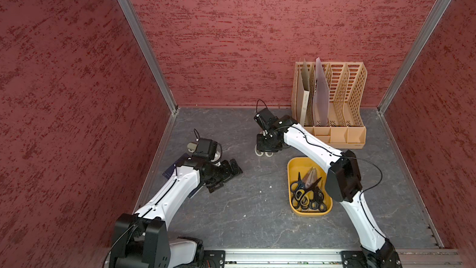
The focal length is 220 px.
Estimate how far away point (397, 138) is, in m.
1.142
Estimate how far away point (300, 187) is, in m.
0.909
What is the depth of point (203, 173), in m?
0.625
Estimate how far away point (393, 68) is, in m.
1.075
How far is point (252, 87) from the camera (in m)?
1.174
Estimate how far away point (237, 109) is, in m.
1.246
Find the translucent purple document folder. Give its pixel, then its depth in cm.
(321, 114), 119.0 cm
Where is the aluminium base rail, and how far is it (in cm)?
(250, 261), 77.2 cm
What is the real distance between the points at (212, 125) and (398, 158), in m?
0.949
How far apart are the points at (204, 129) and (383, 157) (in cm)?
89.7
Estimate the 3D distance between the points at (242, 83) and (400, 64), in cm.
78.2
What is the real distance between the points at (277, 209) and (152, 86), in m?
0.820
